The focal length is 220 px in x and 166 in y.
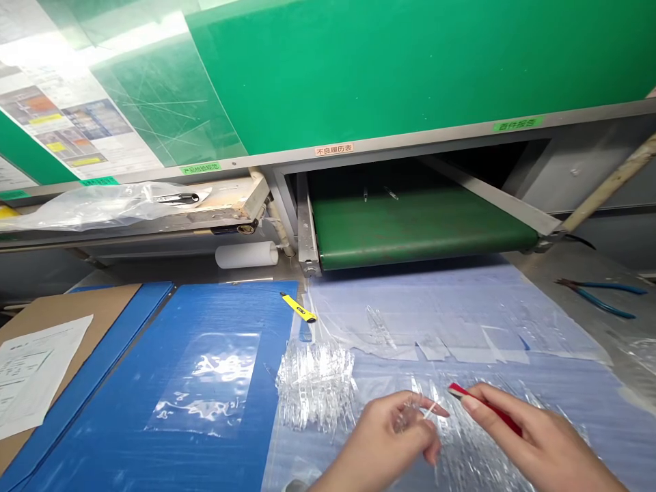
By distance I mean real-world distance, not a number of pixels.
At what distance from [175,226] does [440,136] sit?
0.502 meters

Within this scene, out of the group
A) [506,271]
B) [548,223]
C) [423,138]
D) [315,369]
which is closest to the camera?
[315,369]

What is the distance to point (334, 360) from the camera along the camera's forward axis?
367 mm

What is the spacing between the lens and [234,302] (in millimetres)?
531

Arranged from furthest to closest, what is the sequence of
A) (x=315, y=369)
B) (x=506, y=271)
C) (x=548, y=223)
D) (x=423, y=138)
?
(x=506, y=271)
(x=548, y=223)
(x=423, y=138)
(x=315, y=369)

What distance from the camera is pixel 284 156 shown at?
15.95 inches

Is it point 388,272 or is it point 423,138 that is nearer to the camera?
point 423,138

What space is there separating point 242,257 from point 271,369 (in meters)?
0.361

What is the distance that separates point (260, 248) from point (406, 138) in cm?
45.9

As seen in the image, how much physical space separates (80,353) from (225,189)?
61.2 cm

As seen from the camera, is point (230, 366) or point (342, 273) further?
point (342, 273)

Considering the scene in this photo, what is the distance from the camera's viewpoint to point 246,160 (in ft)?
1.336

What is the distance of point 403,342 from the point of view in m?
0.418

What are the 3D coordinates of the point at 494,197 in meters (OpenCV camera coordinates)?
(0.377, -0.147, 0.547)

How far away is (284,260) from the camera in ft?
2.381

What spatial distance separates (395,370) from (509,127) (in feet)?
1.869

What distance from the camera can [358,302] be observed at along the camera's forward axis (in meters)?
0.499

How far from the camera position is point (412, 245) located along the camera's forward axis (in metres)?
0.471

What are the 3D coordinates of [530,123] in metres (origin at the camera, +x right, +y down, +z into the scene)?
(0.318, -0.258, 0.387)

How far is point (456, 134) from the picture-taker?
0.384 meters

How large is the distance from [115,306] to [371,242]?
0.751 meters

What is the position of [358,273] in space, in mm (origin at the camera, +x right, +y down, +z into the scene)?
(77, 95, 574)
